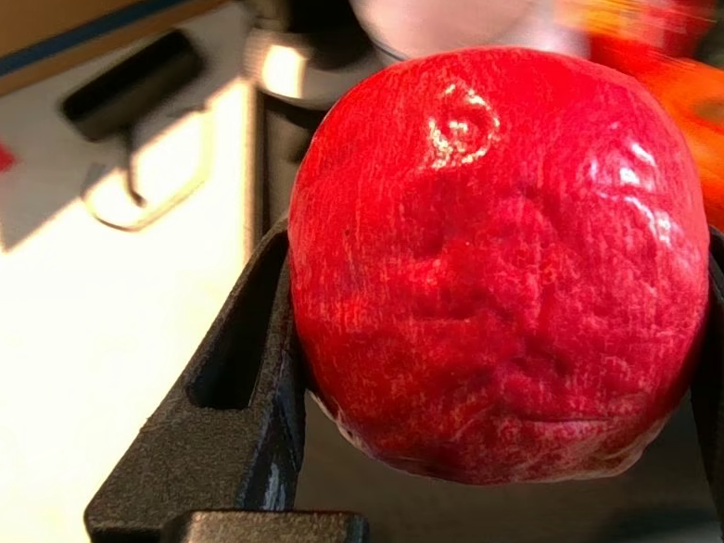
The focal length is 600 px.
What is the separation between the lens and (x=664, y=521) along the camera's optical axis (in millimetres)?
222

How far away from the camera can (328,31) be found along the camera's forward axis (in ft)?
1.281

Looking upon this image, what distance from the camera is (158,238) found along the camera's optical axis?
0.393m

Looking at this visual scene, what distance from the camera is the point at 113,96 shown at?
17.55 inches

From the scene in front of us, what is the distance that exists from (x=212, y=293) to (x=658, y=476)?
249 mm

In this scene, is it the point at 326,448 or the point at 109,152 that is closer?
the point at 326,448

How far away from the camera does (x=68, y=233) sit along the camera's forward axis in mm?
422

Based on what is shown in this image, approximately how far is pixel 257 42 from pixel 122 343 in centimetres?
21.3

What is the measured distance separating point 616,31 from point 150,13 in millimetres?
367

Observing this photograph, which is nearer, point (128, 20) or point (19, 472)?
point (19, 472)

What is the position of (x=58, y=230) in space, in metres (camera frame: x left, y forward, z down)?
(0.198, 0.426, -0.028)

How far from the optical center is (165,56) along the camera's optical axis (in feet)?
1.481

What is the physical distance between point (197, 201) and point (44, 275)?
109 mm

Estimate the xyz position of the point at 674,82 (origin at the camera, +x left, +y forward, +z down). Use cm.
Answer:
(-13.4, 23.9, -8.2)

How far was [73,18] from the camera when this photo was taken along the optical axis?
48.5 centimetres

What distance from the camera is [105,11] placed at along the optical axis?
19.02 inches

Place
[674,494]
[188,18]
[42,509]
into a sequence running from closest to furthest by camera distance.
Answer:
[674,494]
[42,509]
[188,18]
